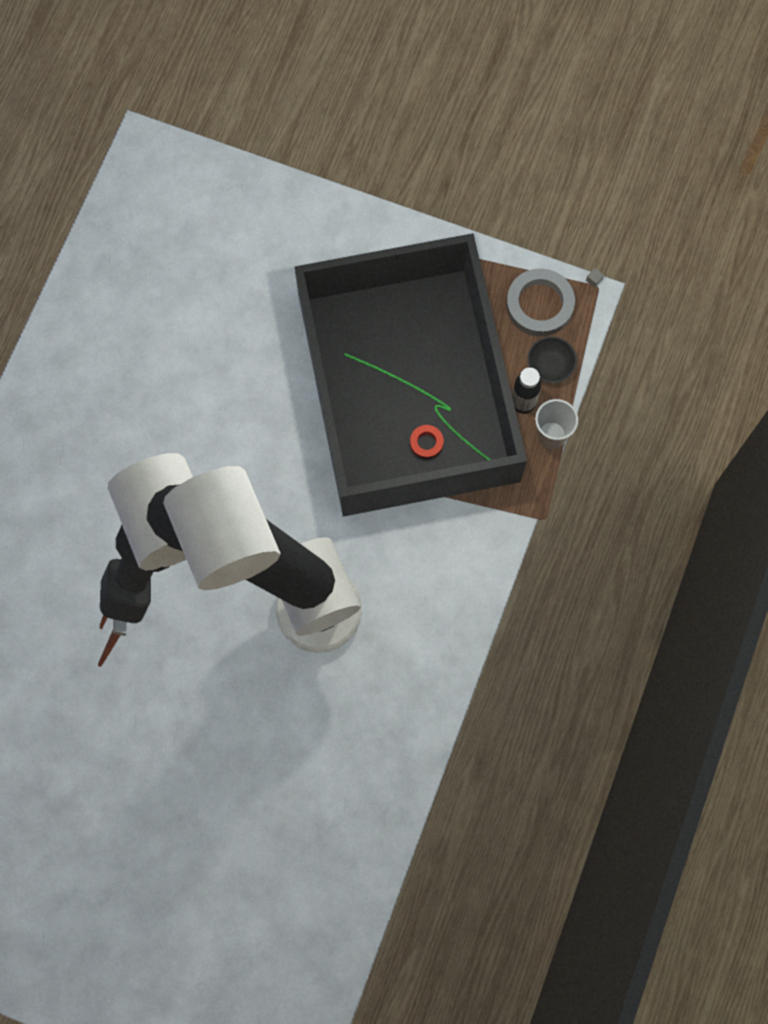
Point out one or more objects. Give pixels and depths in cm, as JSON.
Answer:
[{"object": "bowl", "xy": [552, 359], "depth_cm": 265.7}]

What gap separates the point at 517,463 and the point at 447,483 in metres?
0.12

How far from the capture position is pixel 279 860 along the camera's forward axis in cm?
244.8

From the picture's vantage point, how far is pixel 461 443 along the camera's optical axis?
2.62 meters

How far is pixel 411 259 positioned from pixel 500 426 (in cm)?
31.4

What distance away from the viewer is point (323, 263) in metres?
2.58

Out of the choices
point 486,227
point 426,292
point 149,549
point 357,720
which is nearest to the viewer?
point 149,549

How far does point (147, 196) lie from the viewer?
2744mm

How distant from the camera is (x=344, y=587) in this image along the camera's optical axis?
233.9 centimetres

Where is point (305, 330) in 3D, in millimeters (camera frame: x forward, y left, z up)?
(2662, 133, 307)

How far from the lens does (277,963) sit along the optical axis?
240.7 centimetres

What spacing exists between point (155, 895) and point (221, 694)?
1.068 ft

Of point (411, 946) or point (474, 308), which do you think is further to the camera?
point (411, 946)

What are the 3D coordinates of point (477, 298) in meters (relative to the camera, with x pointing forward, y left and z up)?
(2.599, -0.154, 0.352)

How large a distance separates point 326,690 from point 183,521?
0.73 metres

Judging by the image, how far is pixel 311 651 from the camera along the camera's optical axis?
8.275ft

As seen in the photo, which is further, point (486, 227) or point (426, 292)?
point (486, 227)

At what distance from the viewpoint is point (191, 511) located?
184.6 cm
